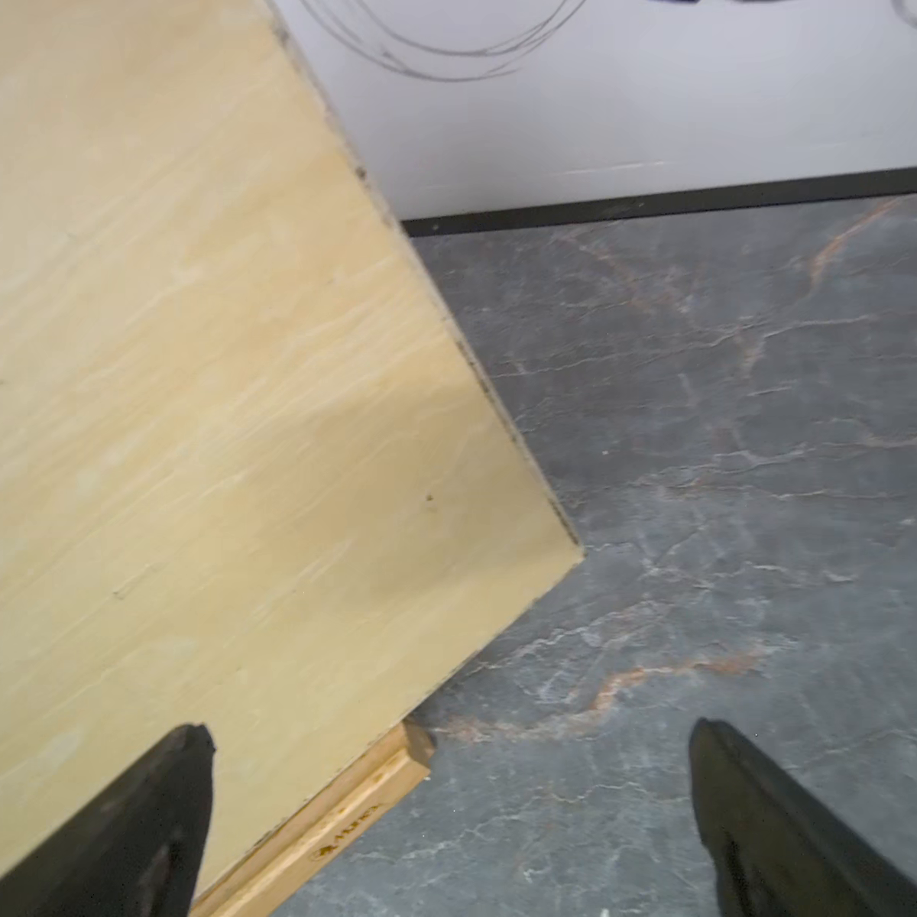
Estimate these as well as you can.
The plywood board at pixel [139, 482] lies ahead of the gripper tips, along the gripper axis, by 64 mm.
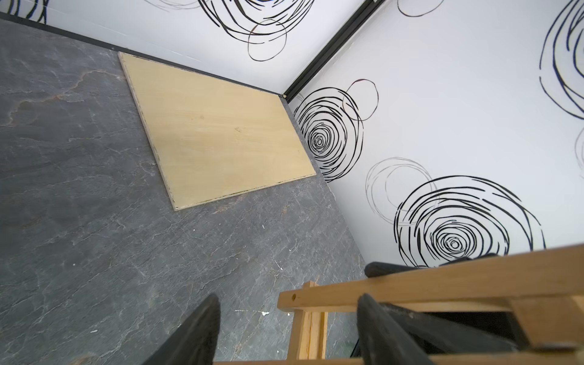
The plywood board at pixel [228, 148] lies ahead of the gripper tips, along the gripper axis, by 375 mm.
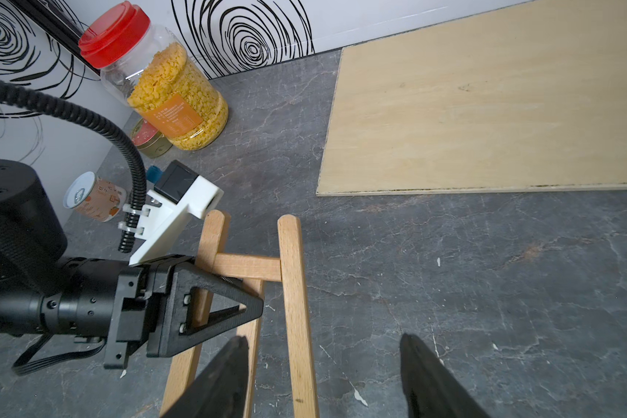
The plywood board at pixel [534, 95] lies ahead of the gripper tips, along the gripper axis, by 268 mm.
